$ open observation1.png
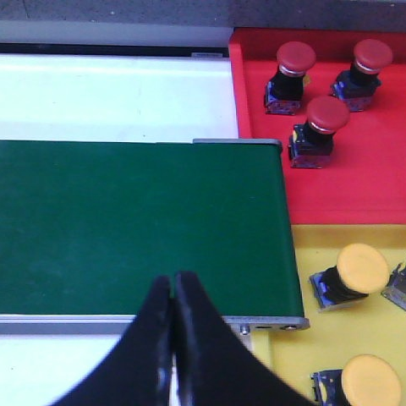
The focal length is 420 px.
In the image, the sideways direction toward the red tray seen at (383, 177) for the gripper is right.
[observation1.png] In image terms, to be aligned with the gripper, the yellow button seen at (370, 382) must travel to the left.
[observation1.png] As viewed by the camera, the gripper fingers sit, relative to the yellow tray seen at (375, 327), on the left.
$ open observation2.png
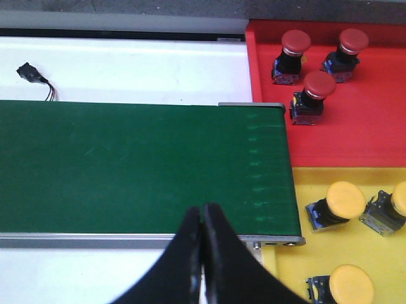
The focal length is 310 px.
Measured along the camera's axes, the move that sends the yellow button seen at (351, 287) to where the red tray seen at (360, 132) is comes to 89 mm right, 139 mm up and 161 mm forward.
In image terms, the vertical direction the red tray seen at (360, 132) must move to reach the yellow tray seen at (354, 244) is down.
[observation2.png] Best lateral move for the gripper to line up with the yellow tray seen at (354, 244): right.
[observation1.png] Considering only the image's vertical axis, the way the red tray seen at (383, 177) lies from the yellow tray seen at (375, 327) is up.
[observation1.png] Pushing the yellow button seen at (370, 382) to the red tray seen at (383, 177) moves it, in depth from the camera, farther
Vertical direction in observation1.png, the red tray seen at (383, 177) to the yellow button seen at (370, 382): down.
